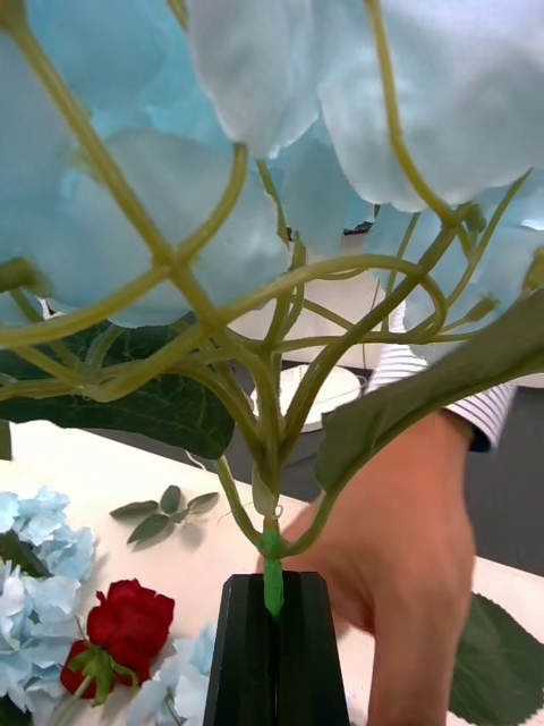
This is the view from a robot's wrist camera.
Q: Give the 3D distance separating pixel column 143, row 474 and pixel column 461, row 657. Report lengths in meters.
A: 0.482 m
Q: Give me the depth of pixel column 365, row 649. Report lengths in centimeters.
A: 38.4 cm
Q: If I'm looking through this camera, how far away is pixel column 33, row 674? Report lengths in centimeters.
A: 37.2 cm
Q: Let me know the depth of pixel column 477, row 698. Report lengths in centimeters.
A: 32.7 cm
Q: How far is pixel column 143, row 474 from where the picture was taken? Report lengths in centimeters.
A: 68.0 cm
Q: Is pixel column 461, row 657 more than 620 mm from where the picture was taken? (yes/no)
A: no
